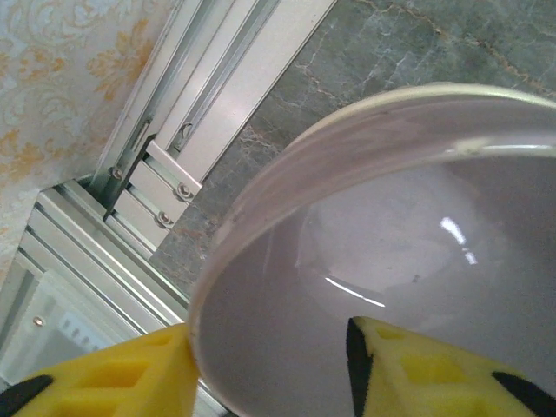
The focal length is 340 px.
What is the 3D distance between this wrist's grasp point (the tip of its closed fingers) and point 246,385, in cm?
2.4

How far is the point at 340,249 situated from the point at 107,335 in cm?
24.3

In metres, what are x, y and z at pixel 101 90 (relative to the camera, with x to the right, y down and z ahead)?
(-0.107, -0.074, 0.211)

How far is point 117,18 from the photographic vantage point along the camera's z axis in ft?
0.584

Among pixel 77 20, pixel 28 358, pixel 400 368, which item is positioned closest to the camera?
pixel 400 368

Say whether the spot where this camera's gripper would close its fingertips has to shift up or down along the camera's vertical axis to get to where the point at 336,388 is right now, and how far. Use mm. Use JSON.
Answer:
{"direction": "down", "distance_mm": 30}

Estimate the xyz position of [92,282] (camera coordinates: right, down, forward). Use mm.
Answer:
(-142, 58, 266)

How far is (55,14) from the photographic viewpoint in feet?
0.485

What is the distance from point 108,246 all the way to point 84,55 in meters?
0.133

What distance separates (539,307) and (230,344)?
0.331 ft

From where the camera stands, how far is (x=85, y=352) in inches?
12.31

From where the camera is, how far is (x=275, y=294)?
0.124m

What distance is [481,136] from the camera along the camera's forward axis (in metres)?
0.049

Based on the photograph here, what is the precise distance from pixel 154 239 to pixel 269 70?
0.147 m

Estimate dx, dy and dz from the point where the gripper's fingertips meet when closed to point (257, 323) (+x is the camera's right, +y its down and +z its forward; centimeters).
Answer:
(-0.7, 0.4, 2.1)

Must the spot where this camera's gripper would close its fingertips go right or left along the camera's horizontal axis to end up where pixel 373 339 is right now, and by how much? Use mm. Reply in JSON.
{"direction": "right", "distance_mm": 21}

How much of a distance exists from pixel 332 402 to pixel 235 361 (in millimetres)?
42

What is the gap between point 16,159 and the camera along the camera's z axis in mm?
196

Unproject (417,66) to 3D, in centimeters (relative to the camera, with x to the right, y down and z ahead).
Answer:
(5.7, -5.6, 13.4)

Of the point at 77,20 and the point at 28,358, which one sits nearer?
the point at 77,20

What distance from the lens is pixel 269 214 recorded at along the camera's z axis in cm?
5.8

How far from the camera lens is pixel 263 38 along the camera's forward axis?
0.165 meters

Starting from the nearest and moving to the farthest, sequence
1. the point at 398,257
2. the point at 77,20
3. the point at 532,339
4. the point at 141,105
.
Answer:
the point at 532,339
the point at 398,257
the point at 77,20
the point at 141,105

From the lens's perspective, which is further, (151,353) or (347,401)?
(347,401)

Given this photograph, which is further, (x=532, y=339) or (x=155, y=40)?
(x=155, y=40)

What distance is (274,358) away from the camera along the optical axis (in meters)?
0.116

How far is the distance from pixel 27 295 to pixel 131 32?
249 millimetres
